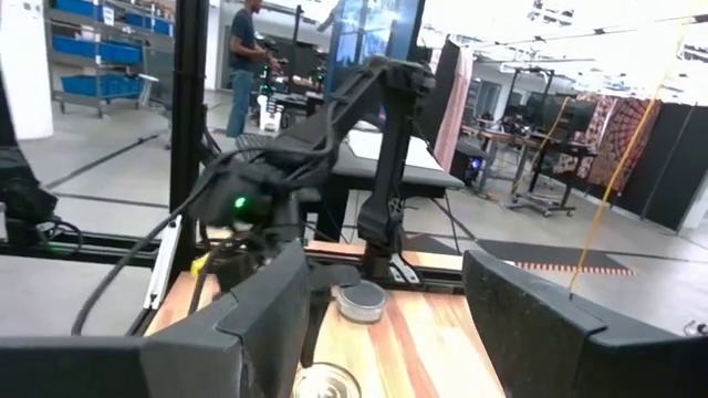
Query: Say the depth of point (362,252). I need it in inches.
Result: 31.3 inches
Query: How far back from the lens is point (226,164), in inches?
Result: 14.7 inches
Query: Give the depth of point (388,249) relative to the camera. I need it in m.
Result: 0.704 meters
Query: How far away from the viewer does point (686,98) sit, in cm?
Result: 476.6 centimeters
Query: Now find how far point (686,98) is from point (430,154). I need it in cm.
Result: 550.2 centimeters
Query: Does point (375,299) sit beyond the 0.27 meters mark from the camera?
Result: yes
